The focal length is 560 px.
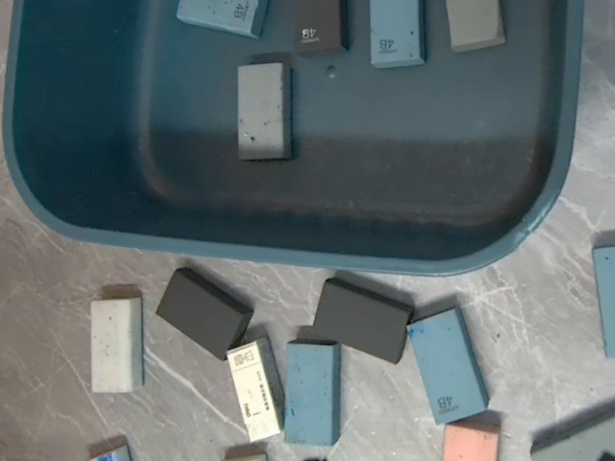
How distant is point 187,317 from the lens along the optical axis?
31.5 centimetres

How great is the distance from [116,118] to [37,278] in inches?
4.05

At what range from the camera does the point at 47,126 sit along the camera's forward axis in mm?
296

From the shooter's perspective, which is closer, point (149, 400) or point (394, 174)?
point (394, 174)

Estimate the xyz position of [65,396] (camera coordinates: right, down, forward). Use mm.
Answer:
(-123, 82, 363)

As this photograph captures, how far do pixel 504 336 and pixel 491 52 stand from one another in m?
0.12

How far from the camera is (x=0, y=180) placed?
0.38 meters

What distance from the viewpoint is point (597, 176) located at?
22.8 cm

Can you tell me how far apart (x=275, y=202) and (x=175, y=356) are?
0.309 ft

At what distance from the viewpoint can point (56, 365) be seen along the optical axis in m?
0.37

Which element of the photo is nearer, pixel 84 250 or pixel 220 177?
pixel 220 177

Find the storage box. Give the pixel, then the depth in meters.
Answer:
(31, 48), 0.286 meters

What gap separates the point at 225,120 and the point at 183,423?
148 mm

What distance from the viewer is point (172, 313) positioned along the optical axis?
319 mm

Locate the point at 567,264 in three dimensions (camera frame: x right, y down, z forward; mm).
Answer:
(117, 15, 235)

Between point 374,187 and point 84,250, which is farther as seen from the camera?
point 84,250

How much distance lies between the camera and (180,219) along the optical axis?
292mm

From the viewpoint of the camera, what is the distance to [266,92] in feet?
0.95
